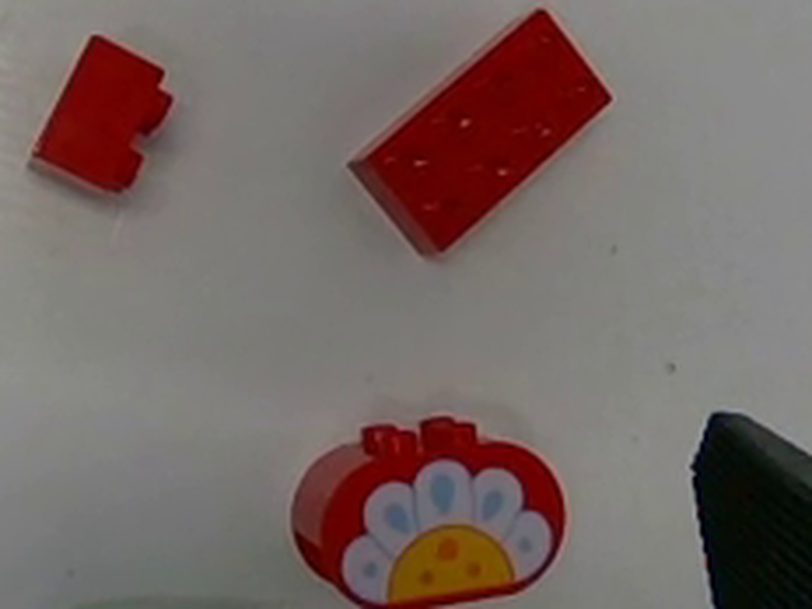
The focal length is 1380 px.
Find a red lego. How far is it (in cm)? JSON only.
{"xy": [484, 131], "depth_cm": 34.9}
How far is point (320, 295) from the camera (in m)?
0.357
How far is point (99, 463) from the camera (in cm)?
34.2
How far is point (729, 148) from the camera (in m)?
0.390
